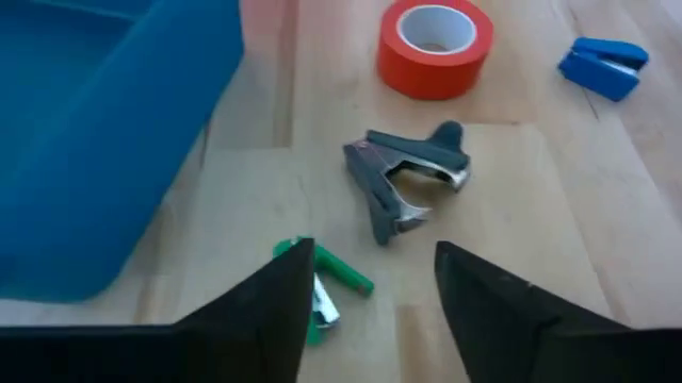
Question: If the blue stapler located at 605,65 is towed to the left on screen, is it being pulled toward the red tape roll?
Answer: Yes

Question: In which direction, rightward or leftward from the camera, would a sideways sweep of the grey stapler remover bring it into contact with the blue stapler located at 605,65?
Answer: Rightward

